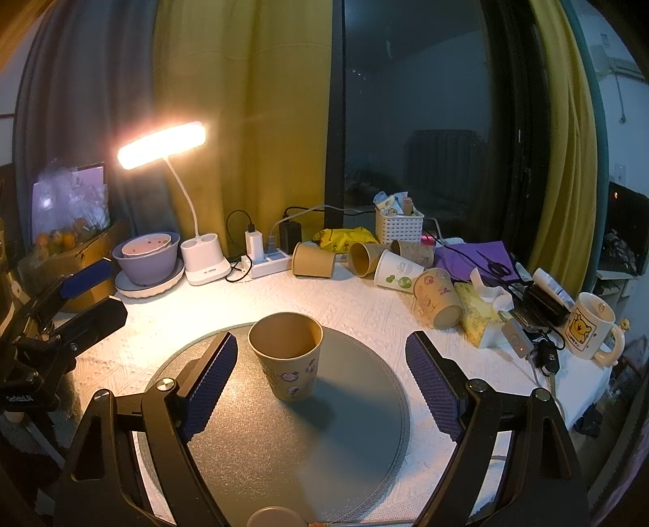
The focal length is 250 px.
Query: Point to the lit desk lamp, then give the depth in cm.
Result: (202, 264), 51 centimetres
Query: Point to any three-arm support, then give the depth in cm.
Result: I can't spot any three-arm support.
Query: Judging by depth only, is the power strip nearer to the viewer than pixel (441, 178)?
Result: yes
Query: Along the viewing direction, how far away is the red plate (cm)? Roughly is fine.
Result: I can't answer that: there isn't a red plate in the photo.
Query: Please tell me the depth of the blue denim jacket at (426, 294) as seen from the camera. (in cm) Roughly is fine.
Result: This image doesn't seem to have a blue denim jacket in it.
